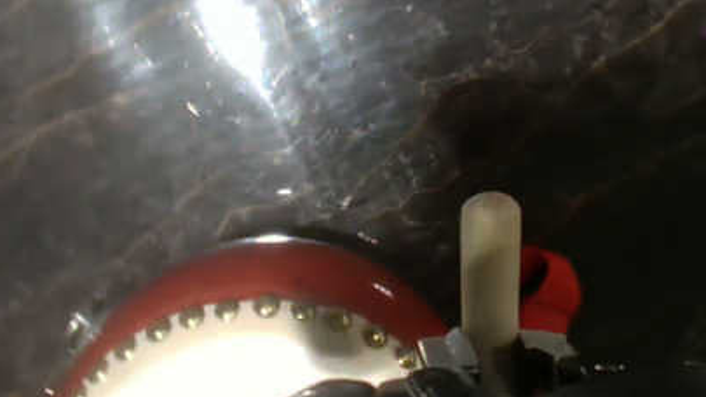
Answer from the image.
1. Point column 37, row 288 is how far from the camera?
Around 38.8 cm
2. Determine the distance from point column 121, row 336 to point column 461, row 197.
Around 17.5 cm
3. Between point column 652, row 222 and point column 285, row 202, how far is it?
Around 18.1 cm
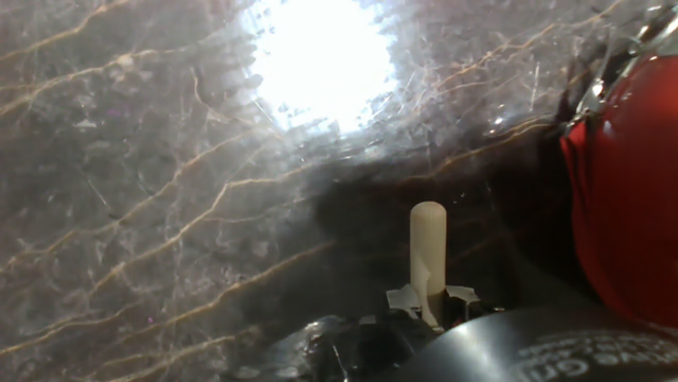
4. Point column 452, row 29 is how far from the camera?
Around 23.3 cm
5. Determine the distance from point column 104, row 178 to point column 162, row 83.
Around 5.5 cm
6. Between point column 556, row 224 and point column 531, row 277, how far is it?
Around 3.1 cm
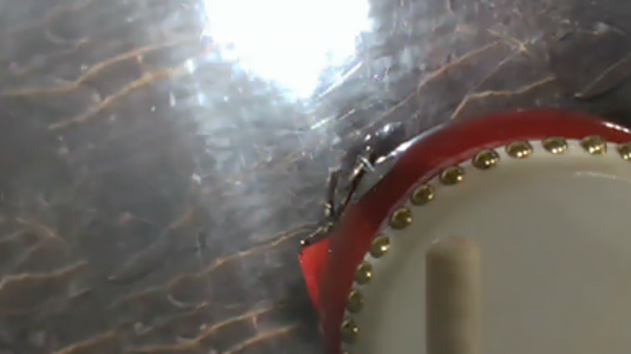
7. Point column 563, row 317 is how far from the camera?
Around 27.2 cm
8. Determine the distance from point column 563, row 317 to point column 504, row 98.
Around 13.8 cm
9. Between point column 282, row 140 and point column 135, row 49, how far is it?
Around 8.5 cm
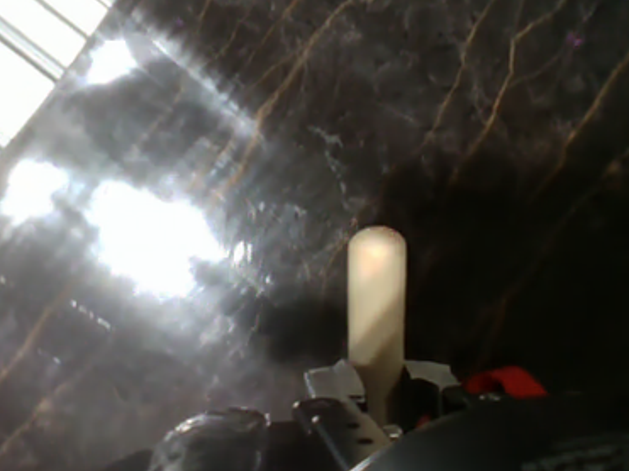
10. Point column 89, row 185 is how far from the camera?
Around 36.7 cm
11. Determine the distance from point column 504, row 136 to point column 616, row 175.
Around 5.6 cm
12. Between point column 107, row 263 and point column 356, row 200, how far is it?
Around 12.6 cm
